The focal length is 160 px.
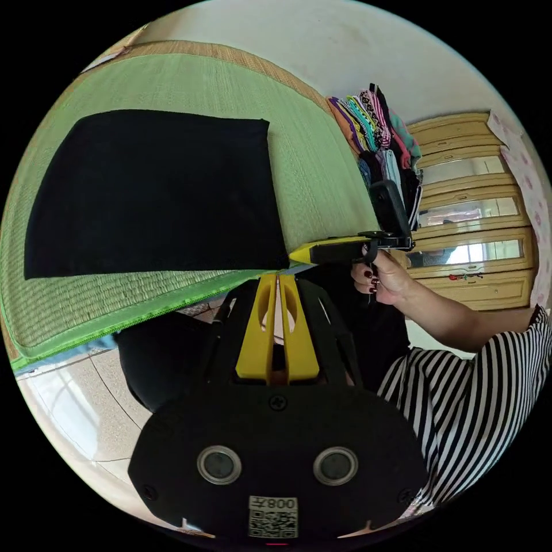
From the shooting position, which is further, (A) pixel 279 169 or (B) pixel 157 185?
(A) pixel 279 169

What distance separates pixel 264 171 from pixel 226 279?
20.9 centimetres

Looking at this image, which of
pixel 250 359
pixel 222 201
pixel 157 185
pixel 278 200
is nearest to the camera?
pixel 250 359

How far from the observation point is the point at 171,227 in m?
0.160

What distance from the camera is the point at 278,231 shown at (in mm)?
267

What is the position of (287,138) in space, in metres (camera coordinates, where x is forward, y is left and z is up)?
(0.326, -0.019, 0.376)

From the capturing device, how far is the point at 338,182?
472 millimetres

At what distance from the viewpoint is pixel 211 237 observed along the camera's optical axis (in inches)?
7.61

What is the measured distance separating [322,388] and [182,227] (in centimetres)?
20.7

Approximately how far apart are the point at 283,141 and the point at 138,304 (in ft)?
1.478

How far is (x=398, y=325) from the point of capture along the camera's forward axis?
38.1 cm

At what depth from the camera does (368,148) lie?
679 millimetres

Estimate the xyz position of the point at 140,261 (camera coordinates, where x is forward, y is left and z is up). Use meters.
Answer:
(0.136, 0.152, 0.022)

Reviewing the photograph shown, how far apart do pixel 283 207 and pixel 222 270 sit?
6.87 inches

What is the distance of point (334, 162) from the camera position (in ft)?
1.560

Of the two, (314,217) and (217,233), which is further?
(314,217)

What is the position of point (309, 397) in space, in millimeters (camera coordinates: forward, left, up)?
(48, -10, -41)

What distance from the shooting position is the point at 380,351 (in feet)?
1.087

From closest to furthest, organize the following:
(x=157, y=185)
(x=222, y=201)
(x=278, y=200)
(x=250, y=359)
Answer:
(x=250, y=359) < (x=157, y=185) < (x=222, y=201) < (x=278, y=200)

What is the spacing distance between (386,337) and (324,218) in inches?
13.78

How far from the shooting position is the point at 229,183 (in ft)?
0.694

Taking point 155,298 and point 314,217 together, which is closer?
point 155,298

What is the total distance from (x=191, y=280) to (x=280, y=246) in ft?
0.496
